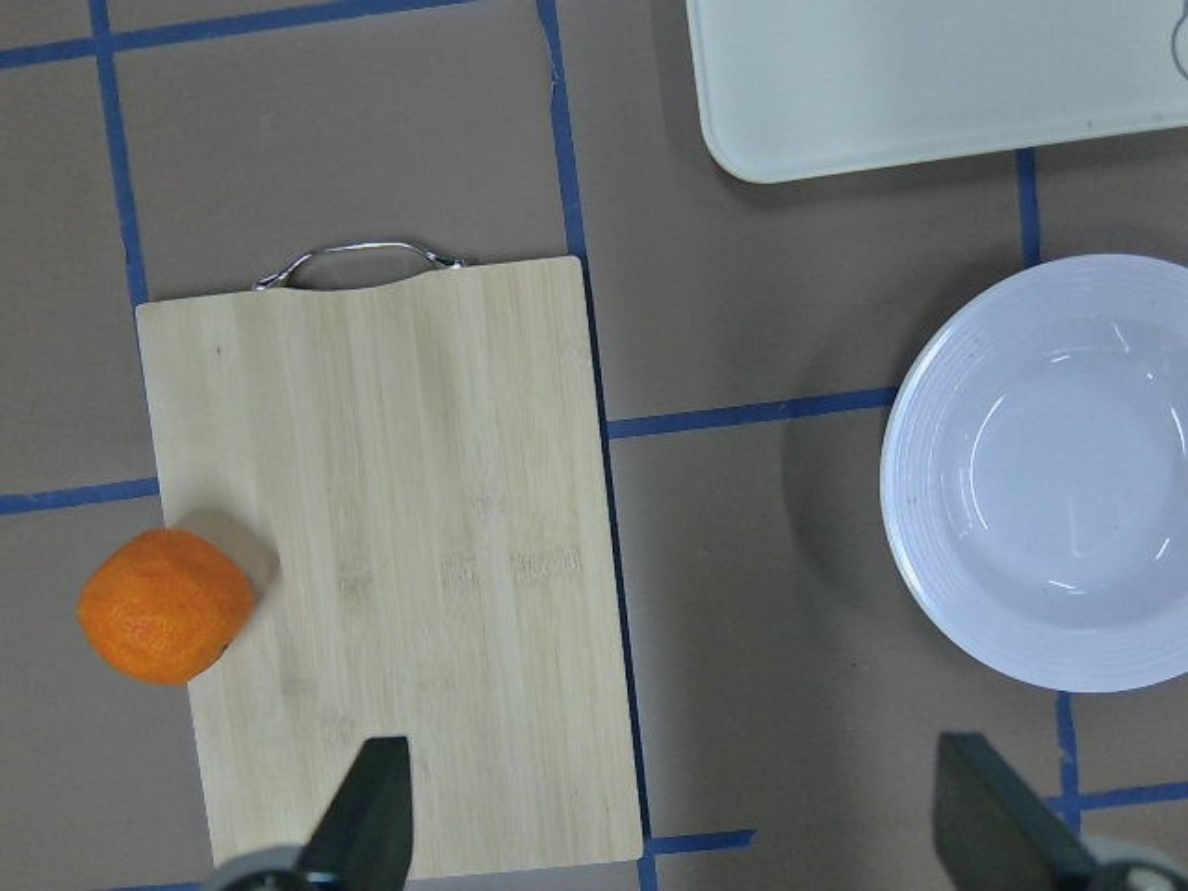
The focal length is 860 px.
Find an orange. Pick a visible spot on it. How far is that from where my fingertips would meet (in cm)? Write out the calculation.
Where the fingertips would meet: at (665, 757), depth ≈ 16.0 cm
Orange: at (167, 606), depth ≈ 41.6 cm
Forward = object depth - fingertip depth = 41.6 - 16.0 = 25.6 cm
Right of the fingertips ≈ -22.1 cm
Down from the fingertips ≈ 1.8 cm
Total distance = √(forward² + right² + down²) = √(25.6² + (-22.1)² + 1.8²) = 33.9 cm
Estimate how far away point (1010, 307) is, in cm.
42.8
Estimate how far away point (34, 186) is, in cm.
47.3
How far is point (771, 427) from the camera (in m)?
0.469
